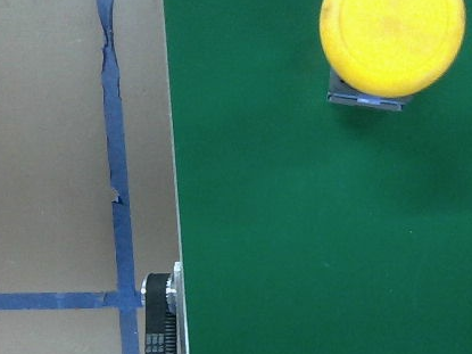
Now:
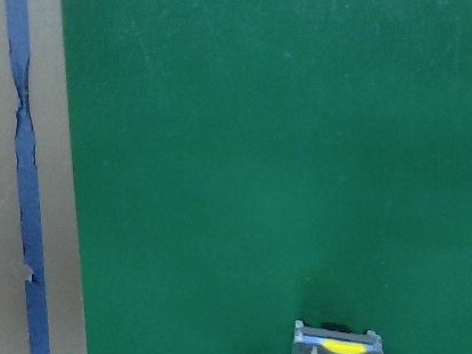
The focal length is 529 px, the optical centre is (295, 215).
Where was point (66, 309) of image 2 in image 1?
[148, 227]
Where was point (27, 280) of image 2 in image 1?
[114, 201]
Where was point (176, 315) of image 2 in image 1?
[257, 205]
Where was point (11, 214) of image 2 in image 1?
[99, 142]
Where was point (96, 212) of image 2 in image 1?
[187, 113]
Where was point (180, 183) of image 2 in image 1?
[259, 85]
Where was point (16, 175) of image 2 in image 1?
[103, 106]
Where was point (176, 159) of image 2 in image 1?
[256, 64]
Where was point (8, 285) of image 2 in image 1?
[97, 206]
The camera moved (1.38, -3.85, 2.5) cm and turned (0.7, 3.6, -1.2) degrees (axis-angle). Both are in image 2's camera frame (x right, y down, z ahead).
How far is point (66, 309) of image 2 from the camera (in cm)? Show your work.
Same point in image 1: (148, 227)
Lens distortion: small
Without the rotation = (148, 227) rotated by (-0.7, -3.6, 1.2) degrees = (111, 230)
Disparity in y = 230 - 309 = -79 px
Pixels from centre = 230 - 215 = 15 px
Depth = (focal length * move down - pixels from centre * move ahead) / disparity = (529 * (-3.85) - 15 * 2.5) / (-79) = (-2036.65 - 37.5) / (-79) = -2074.15 / (-79) = 26.3 cm
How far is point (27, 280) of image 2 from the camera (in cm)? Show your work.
Same point in image 1: (114, 201)
Lens distortion: small
Without the rotation = (114, 201) rotated by (-0.7, -3.6, 1.2) degrees = (76, 203)
Disparity in y = 203 - 280 = -77 px
Pixels from centre = 203 - 215 = -12 px
Depth = (focal length * move down - pixels from centre * move ahead) / disparity = (529 * (-3.85) - (-12) * 2.5) / (-77) = (-2036.65 - (-30)) / (-77) = -2006.65 / (-77) = 26.1 cm
